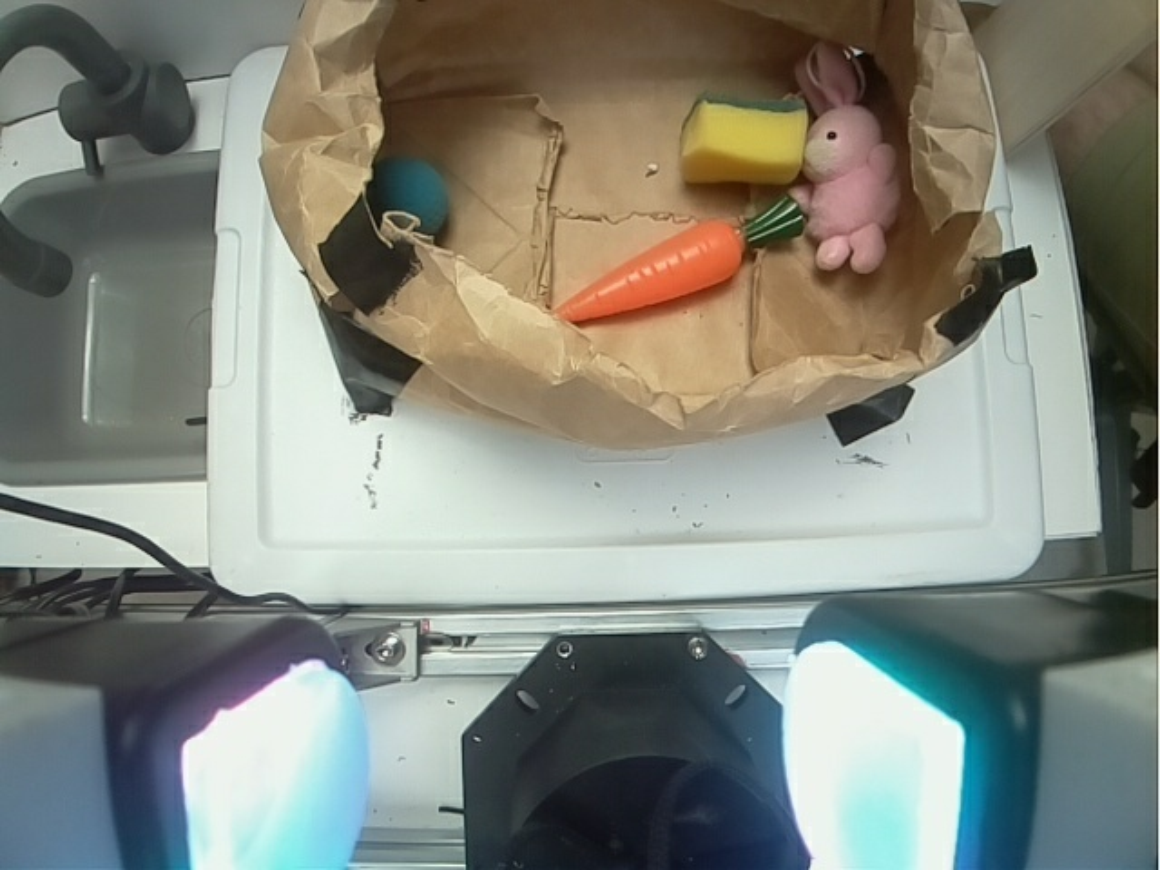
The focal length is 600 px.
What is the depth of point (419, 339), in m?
0.191
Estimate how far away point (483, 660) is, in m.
0.287
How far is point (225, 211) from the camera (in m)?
0.310
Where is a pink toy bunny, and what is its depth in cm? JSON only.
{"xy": [847, 203], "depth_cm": 27.1}
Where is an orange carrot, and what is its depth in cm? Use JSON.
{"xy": [702, 254], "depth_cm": 28.0}
